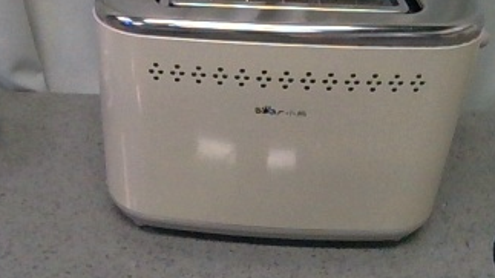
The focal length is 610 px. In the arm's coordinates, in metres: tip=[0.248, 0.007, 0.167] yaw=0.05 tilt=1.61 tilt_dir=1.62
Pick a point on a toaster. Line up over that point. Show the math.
Toaster: at (288, 100)
Where the gripper would land: below the picture
Gap right in the picture ≈ 0.057 m
Gap up in the picture ≈ 0.259 m
Picture right, in the arm's axes = (cos(yaw), sin(yaw)) = (cos(0.05), sin(0.05)) = (0.999, 0.050)
Picture up, in the arm's axes = (-sin(yaw), cos(yaw)) = (-0.050, 0.999)
Move = gap right × picture right + gap up × picture up = 0.057 × (0.999, 0.050) + 0.259 × (-0.050, 0.999) = (0.044, 0.262) m
New position = tip + move = (0.248, 0.007) + (0.044, 0.262) = (0.292, 0.269) m
Distance to move = √(0.044² + 0.262²) = 0.266 m
Lined up to begin with (within 0.02 m)? 0.266 ≥ 0.02, so no
